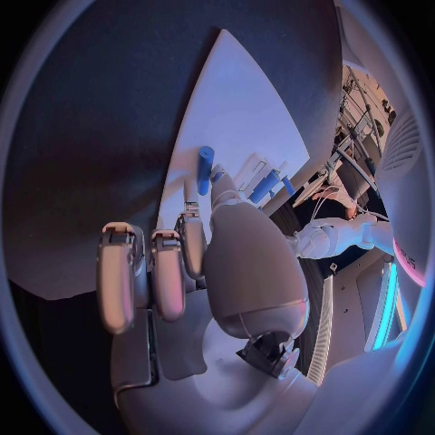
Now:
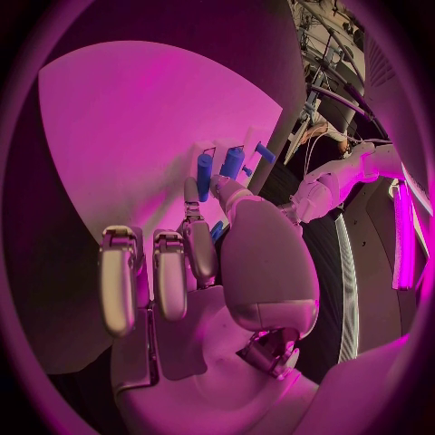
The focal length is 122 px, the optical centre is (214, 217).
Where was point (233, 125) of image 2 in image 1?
[277, 154]
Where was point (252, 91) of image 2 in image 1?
[297, 137]
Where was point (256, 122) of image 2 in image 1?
[289, 159]
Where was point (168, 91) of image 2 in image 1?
[261, 112]
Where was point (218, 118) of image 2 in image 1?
[273, 145]
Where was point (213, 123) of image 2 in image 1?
[269, 146]
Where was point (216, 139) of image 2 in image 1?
[265, 157]
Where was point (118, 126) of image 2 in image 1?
[233, 112]
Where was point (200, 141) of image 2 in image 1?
[258, 154]
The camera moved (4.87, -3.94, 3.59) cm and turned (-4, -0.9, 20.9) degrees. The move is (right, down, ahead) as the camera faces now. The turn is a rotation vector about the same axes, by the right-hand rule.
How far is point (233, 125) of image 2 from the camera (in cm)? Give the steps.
In image 1: (277, 154)
Lens distortion: too large to triangulate
Estimated depth ≈ 14.5 cm
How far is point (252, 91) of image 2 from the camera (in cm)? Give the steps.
In image 1: (297, 137)
Lens distortion: too large to triangulate
Estimated depth ≈ 12.7 cm
